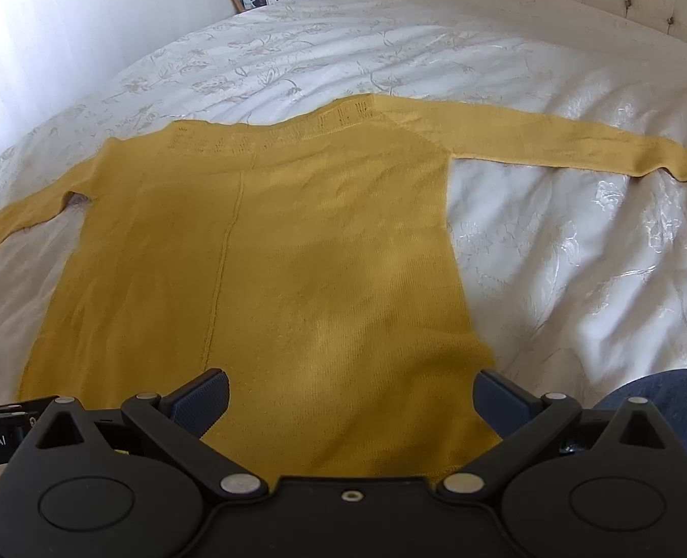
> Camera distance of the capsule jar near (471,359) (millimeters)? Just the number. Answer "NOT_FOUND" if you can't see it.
NOT_FOUND
> how far away is the white floral bedspread near (577,256) from the camera in this shot
Answer in millimeters. Just the number. Answer "NOT_FOUND" if you can't see it.
274
